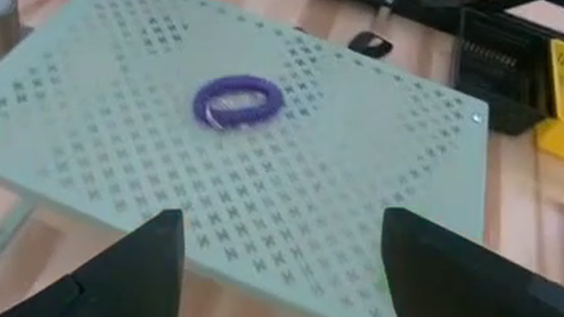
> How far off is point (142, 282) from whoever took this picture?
0.074 metres
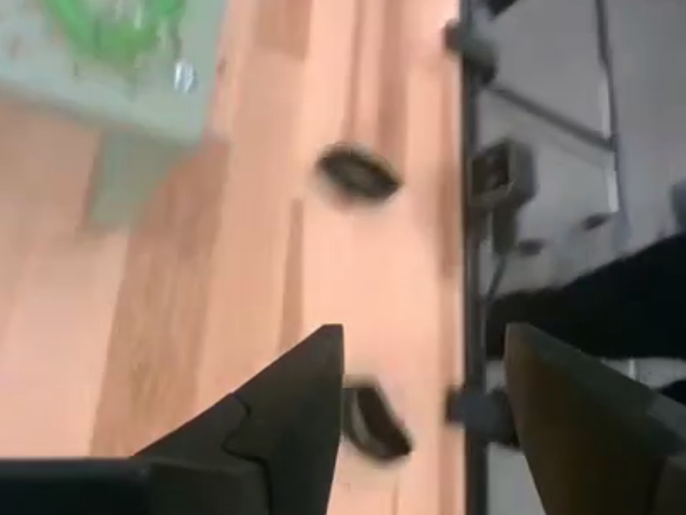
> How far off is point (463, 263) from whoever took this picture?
0.412 metres
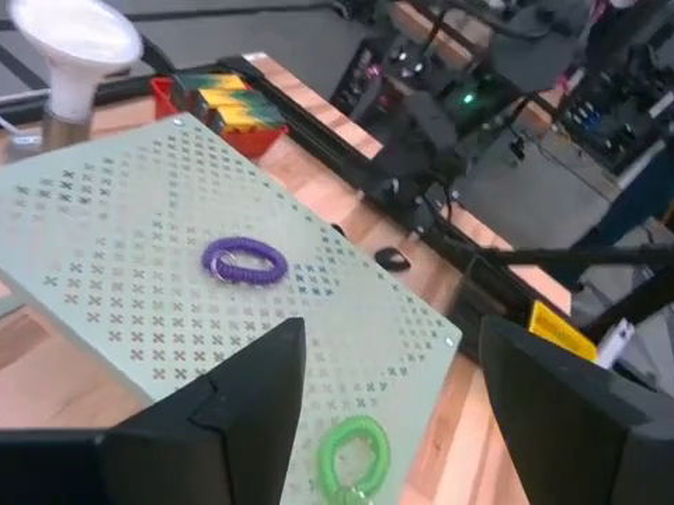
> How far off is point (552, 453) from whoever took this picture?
0.074 metres
